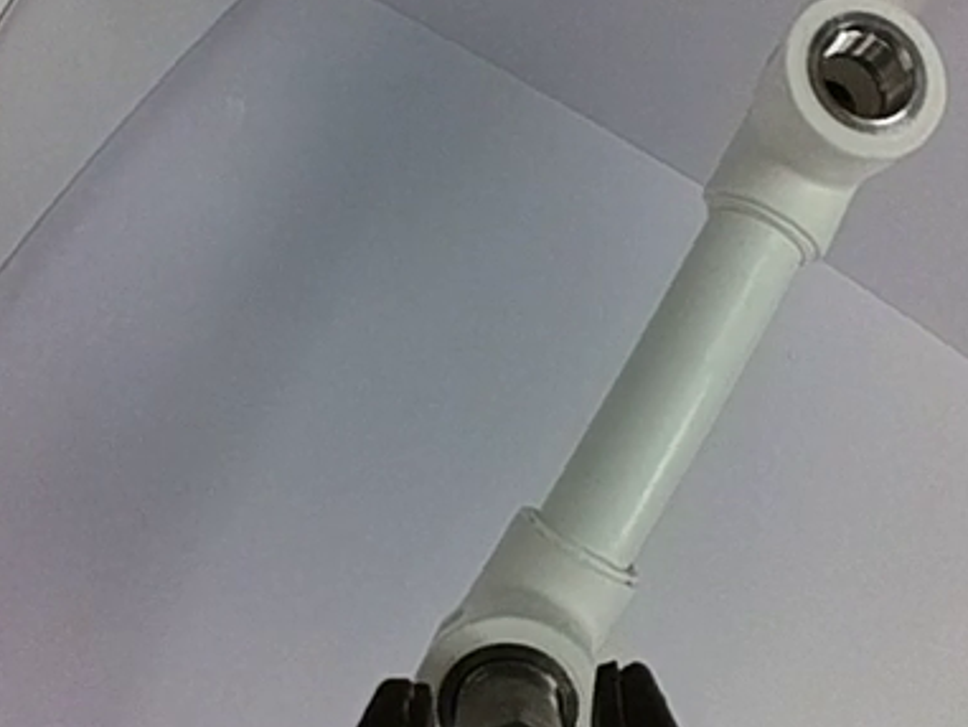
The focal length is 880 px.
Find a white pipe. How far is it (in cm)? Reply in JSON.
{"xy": [605, 504], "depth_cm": 18.8}
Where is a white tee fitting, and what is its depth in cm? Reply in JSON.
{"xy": [849, 100], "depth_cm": 18.2}
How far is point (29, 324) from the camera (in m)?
0.581
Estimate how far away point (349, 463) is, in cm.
59.8
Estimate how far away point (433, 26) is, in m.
0.744
